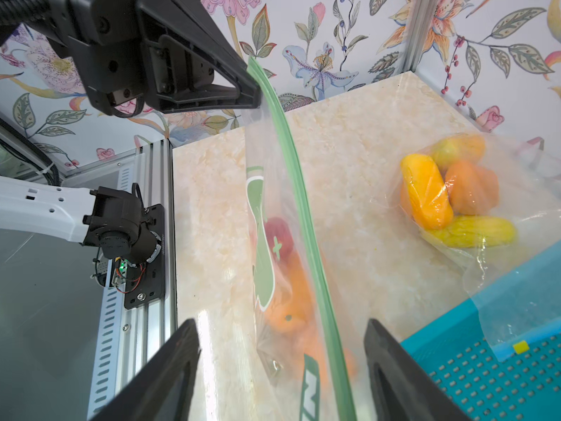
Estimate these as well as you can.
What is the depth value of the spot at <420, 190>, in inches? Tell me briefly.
In camera coordinates, the spot at <420, 190> has a depth of 13.0 inches.

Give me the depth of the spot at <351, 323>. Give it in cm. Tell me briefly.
In camera coordinates, the spot at <351, 323> has a depth of 36.8 centimeters.

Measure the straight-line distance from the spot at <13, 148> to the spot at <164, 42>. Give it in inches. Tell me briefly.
Measured in 3D, the distance from the spot at <13, 148> to the spot at <164, 42> is 26.2 inches.

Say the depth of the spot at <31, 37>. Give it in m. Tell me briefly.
The range from the camera to the spot at <31, 37> is 0.429 meters.

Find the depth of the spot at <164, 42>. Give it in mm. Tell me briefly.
The depth of the spot at <164, 42> is 134 millimeters.

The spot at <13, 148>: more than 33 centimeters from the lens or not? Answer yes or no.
yes

